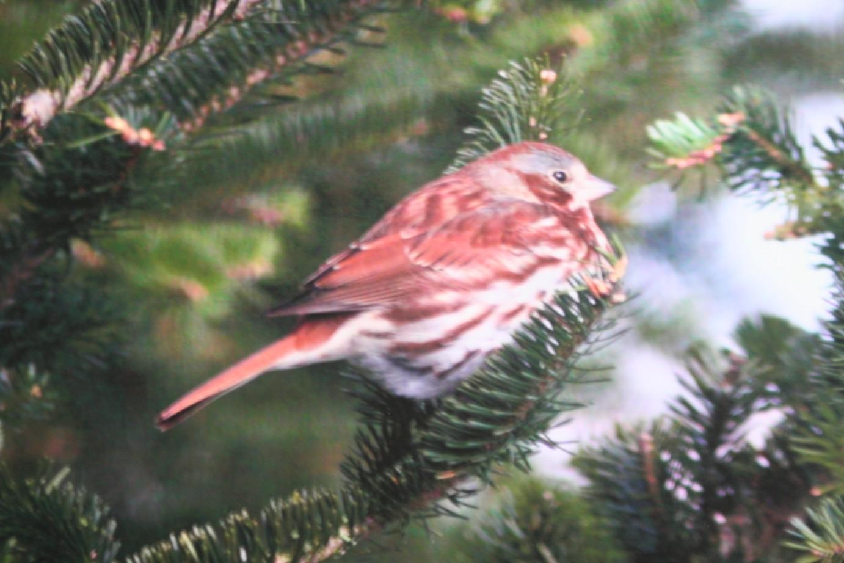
**distance from camera to the bird @ (440, 277), in cm?**
Approximately 50.9 cm.

**Tell me which of the surface at (531, 171) and the surface at (609, 400) is more distant from the lens.**
The surface at (609, 400).

**Is the surface at (502, 214) farther from the camera than the surface at (807, 57), or is it the other way around?**
The surface at (807, 57).

**How far apart, point to point, are the surface at (531, 171) and the bird @ (440, 277), in cm?**
Approximately 4.6 cm.

